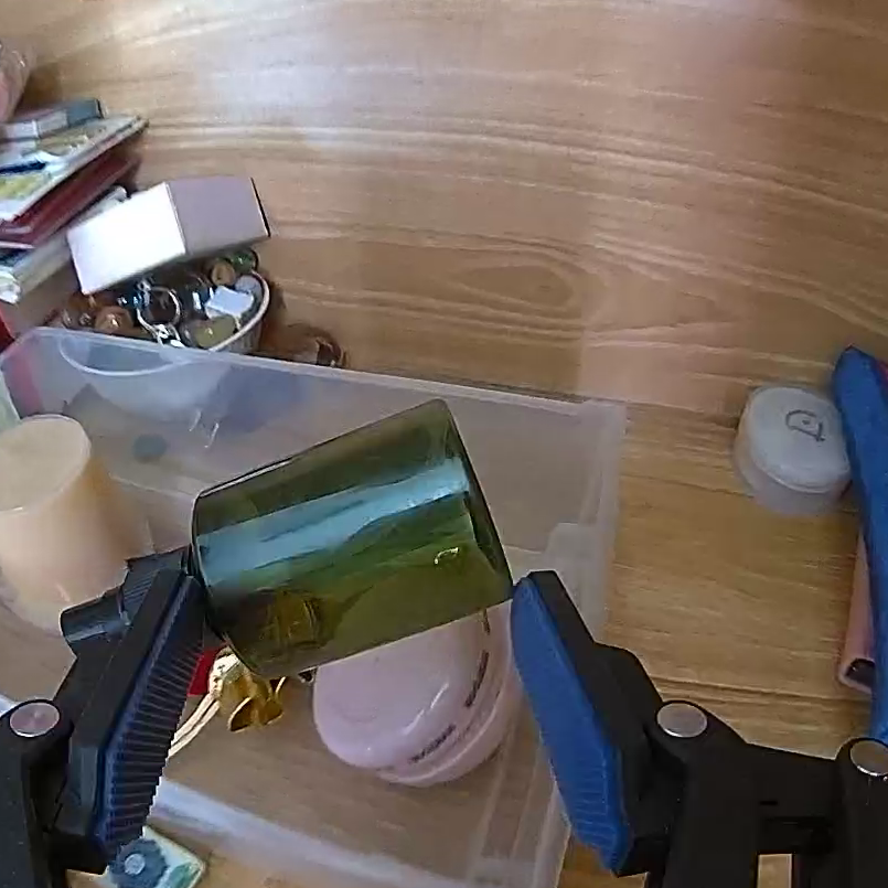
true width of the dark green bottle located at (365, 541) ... 0.052m
